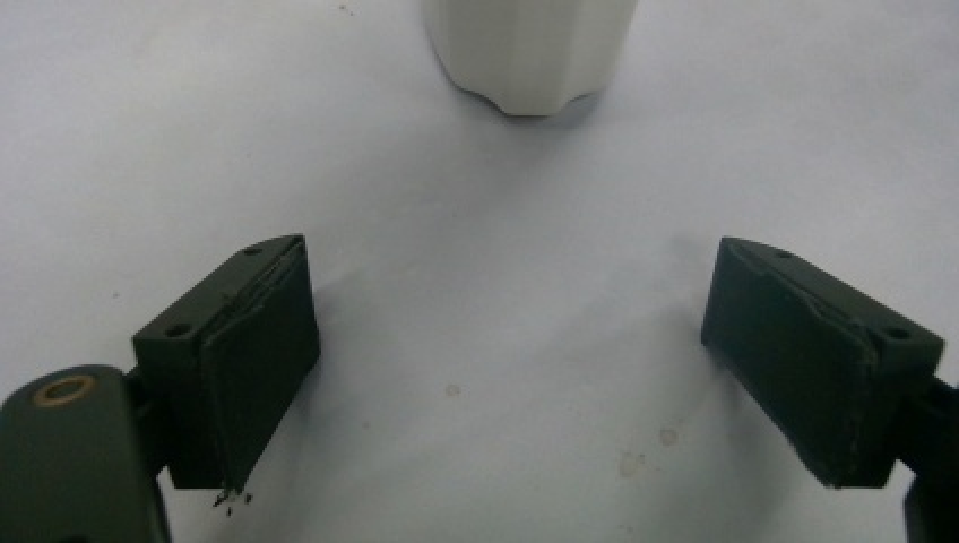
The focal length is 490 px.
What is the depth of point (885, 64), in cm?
13.7
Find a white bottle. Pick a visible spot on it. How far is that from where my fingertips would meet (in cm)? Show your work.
Where the fingertips would meet: pixel (523, 280), depth ≈ 11.2 cm
White bottle: pixel (528, 50), depth ≈ 11.0 cm
Forward = object depth - fingertip depth = 11.0 - 11.2 = -0.2 cm
Right of the fingertips ≈ 0.1 cm
Down from the fingertips ≈ -5.1 cm
Distance = sqrt(forward^2 + right^2 + down^2) = sqrt((-0.2)^2 + 0.1^2 + (-5.1)^2) = 5.1 cm
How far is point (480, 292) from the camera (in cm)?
10.7
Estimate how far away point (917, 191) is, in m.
0.12
